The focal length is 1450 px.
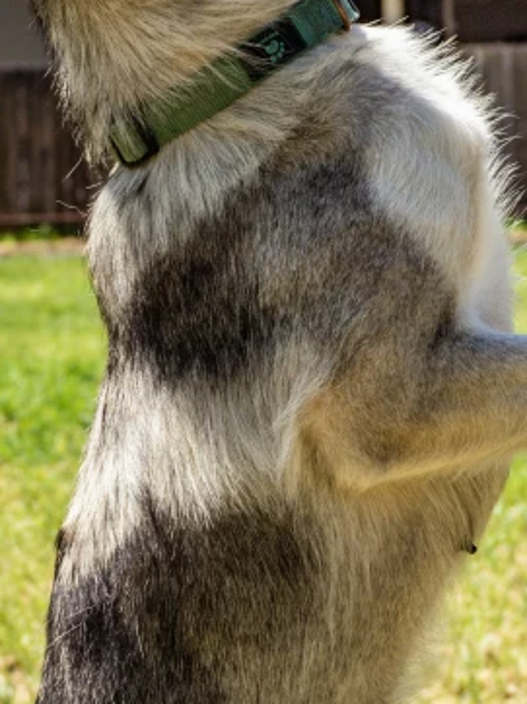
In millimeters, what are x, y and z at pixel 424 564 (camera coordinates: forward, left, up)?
(2707, -296, -389)

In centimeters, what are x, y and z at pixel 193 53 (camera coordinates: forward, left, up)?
(279, 14, 58)

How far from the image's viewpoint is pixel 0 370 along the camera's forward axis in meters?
9.12

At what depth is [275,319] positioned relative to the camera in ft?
8.53

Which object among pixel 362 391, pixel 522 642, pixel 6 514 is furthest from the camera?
pixel 6 514

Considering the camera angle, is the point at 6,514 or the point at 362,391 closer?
the point at 362,391

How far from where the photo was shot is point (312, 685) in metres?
2.59

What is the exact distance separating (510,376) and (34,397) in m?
5.99

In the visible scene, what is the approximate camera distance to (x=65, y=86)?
116 inches

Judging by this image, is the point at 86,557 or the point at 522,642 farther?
the point at 522,642

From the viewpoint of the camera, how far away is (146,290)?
8.79ft

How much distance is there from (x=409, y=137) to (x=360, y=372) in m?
0.45

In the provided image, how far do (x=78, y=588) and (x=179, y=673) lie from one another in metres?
0.25

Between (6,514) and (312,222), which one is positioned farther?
(6,514)

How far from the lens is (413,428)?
2.52 metres

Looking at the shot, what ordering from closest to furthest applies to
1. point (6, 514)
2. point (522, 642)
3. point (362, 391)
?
1. point (362, 391)
2. point (522, 642)
3. point (6, 514)

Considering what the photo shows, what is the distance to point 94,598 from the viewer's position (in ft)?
8.57

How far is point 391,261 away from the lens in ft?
8.41

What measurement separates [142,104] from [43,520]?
145 inches

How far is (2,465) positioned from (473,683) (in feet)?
10.7

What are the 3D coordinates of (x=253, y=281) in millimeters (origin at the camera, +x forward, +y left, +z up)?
(2607, 18, 128)

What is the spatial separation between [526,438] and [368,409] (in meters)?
0.29

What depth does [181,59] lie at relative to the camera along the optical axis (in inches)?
110
